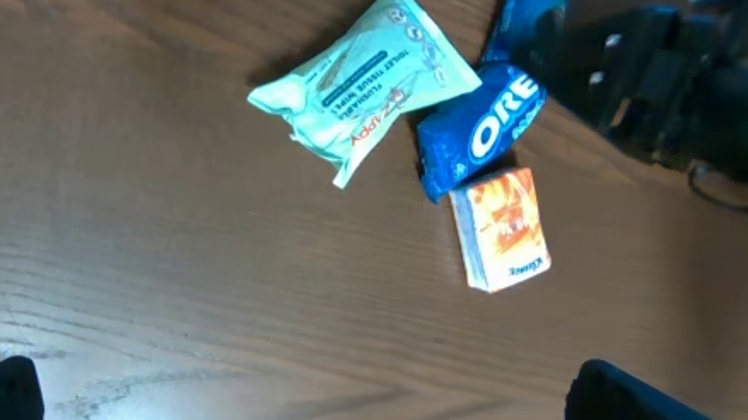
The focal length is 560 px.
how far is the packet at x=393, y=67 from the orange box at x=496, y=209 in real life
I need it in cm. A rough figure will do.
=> 12 centimetres.
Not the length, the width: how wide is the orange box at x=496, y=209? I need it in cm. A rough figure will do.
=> 5 centimetres.
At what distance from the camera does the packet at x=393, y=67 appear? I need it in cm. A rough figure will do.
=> 32 centimetres.
